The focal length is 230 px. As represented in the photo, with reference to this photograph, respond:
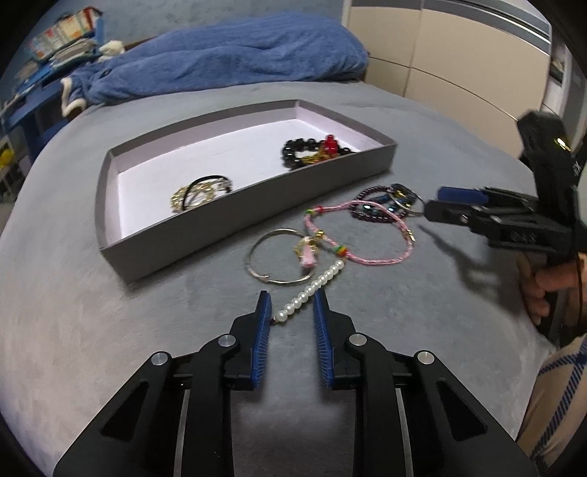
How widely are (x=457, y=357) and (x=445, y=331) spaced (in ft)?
0.066

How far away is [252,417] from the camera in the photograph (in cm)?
8.1

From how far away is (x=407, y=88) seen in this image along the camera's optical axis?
1.133 m

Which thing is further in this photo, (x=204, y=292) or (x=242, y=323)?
(x=204, y=292)

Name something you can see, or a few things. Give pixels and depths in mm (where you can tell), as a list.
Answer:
- silver bangle (273, 257)
- pearl hair clip (312, 290): 128 mm
- grey tray (234, 228): 148 mm

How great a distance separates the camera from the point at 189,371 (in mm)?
66

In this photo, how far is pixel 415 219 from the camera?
18.6cm

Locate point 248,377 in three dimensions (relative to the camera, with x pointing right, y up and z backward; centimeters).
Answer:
(-1.5, -4.3, -6.2)

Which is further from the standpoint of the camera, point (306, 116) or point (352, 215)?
point (306, 116)

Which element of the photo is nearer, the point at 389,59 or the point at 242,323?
the point at 242,323

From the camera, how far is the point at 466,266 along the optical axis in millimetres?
151

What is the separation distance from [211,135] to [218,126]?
1.5 cm

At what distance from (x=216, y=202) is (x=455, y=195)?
22.7 centimetres

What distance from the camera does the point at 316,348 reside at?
108 mm

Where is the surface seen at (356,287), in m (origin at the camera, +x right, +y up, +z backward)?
(0.039, -0.028, -0.135)

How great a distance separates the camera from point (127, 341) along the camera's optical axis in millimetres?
96

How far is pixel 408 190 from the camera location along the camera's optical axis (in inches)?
8.49

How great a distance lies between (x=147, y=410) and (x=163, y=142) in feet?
0.925
